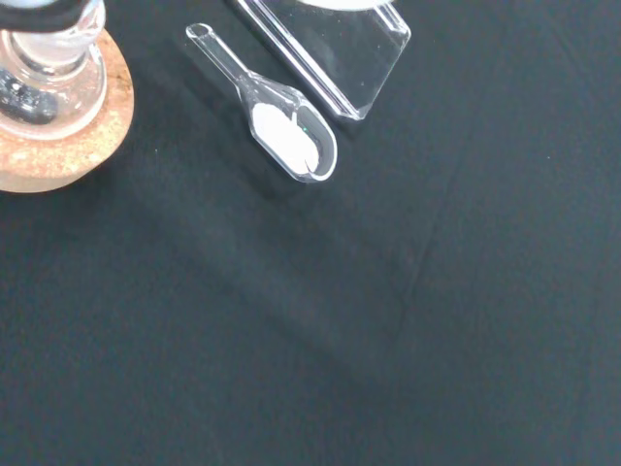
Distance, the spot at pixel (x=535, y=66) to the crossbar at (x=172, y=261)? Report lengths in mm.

I can't spot any crossbar.

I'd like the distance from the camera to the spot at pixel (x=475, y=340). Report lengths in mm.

About 421 mm.

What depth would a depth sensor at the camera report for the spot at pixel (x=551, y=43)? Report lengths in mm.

Estimated at 569 mm.

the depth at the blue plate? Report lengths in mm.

I can't see the blue plate here.

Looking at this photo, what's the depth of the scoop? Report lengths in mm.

Depth: 329 mm.

